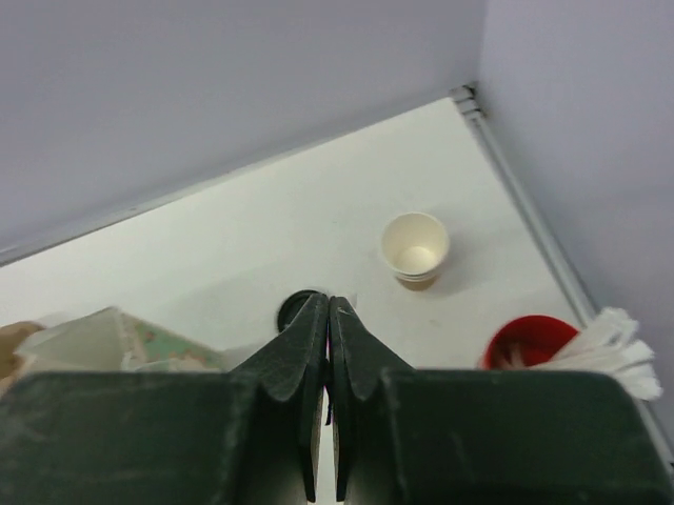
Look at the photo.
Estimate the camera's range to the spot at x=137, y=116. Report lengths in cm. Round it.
Approximately 63 cm.
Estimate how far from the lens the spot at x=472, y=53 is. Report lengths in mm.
Around 704 mm.
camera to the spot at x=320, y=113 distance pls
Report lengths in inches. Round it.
It's 29 in away.
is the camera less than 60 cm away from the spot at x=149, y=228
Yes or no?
no
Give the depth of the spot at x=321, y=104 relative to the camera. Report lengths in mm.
It's 716 mm away.
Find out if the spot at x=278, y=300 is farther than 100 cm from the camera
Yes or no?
no
